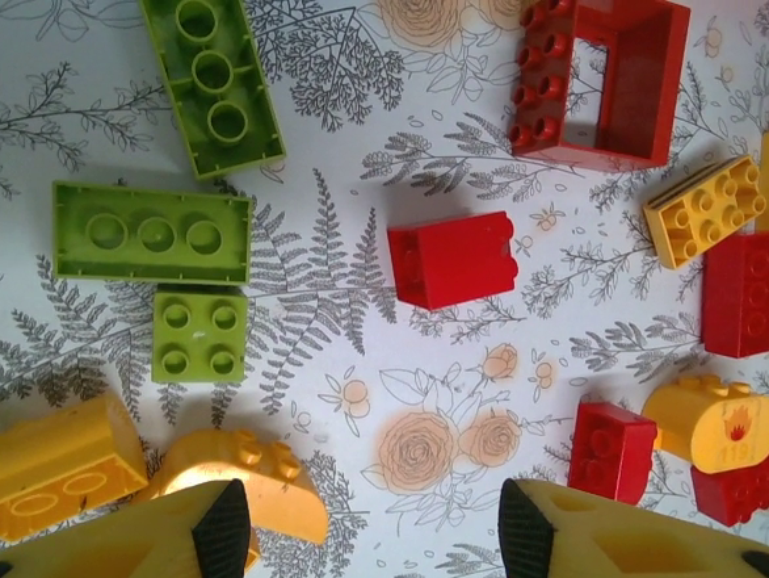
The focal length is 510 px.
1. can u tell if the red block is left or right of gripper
right
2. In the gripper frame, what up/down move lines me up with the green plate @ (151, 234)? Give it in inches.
up by 0.8
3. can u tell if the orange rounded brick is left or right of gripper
left
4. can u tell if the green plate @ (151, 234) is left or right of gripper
left
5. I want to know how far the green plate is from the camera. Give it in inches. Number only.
7.0
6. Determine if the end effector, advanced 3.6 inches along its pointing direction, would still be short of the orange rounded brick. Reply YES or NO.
NO
